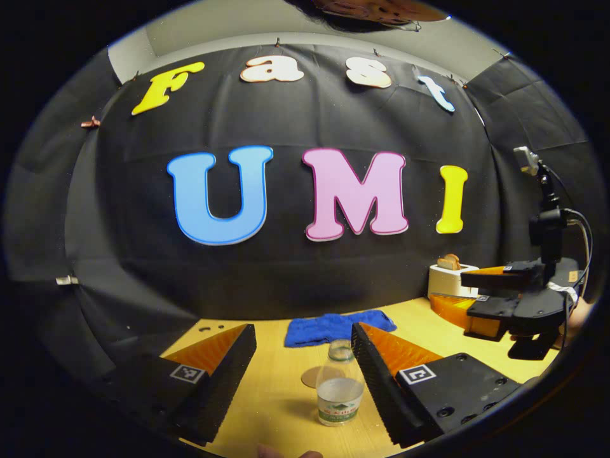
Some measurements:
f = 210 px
the point at (312,151) z distance from camera (millimetres)	561
the point at (390,194) camera range (millimetres)	609
camera depth of the point at (375,332) (millimetres)	119
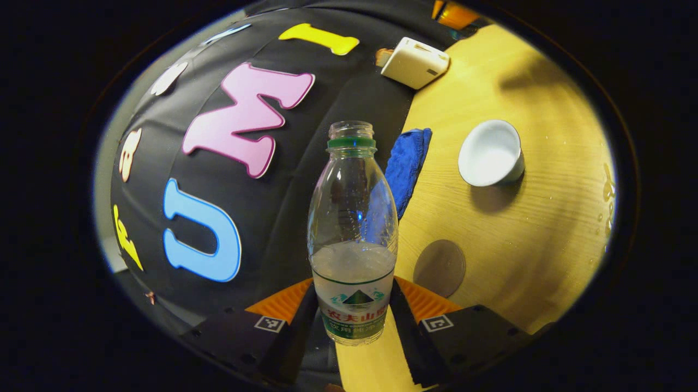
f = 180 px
the point at (220,184) z distance from camera (millimetres)	349
the point at (293,72) camera range (millimetres)	343
camera depth of the point at (467,286) (millimetres)	153
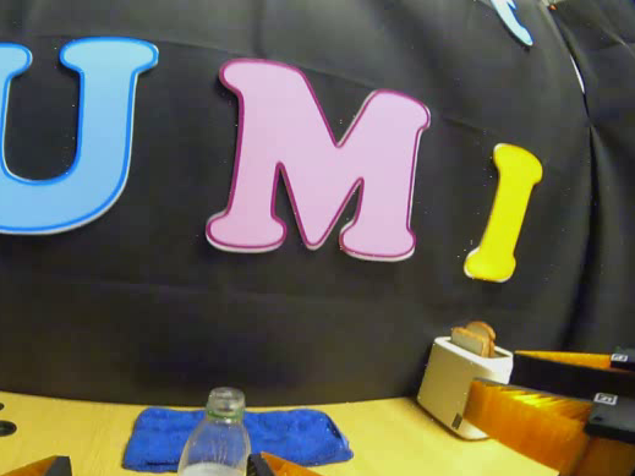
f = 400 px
the point at (100,388) z distance from camera (millimetres)	513
the point at (425,215) camera range (millimetres)	652
camera depth of the point at (107,241) (millimetres)	451
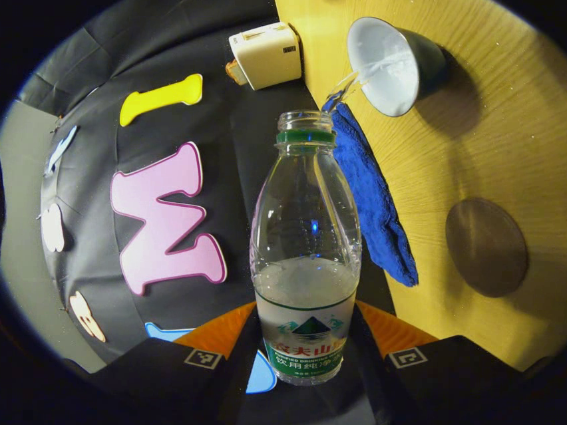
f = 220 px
the point at (445,288) z distance from camera (millimetres)	171
the point at (271,353) camera range (millimetres)	119
camera depth of the point at (315,300) (millimetres)	99
